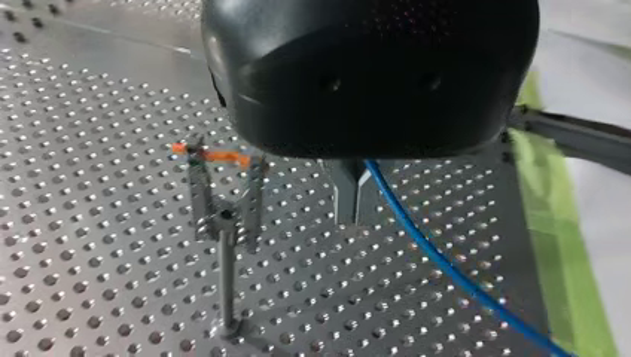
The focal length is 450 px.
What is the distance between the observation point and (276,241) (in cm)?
34.6

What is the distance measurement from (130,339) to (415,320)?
0.19 m

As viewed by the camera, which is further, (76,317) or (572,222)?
(572,222)

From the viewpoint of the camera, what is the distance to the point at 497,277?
35.9cm

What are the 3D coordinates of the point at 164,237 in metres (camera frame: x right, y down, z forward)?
(-0.115, 0.033, 0.334)

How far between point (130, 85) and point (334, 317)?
29.5 cm

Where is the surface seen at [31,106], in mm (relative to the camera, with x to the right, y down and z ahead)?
(-253, -76, 397)

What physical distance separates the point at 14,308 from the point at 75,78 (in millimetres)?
236

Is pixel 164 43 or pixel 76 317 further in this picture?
pixel 164 43

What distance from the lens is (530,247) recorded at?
1.255ft

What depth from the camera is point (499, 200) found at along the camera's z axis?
41.3cm

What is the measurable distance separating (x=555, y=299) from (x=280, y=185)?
0.24 metres

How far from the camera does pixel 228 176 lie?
0.38 metres

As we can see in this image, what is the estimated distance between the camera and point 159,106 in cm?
42.3

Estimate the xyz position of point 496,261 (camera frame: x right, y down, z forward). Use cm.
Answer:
(14.2, 5.5, 36.8)

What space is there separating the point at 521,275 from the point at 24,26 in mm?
535

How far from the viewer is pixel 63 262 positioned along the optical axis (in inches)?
12.19

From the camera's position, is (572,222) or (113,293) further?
(572,222)

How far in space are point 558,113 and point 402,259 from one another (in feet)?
0.99

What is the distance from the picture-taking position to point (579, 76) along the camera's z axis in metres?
0.58

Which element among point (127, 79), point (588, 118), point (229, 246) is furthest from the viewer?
point (588, 118)

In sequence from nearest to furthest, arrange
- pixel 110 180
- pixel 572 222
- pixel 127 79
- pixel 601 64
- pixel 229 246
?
1. pixel 229 246
2. pixel 110 180
3. pixel 572 222
4. pixel 127 79
5. pixel 601 64

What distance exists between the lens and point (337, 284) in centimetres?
33.2
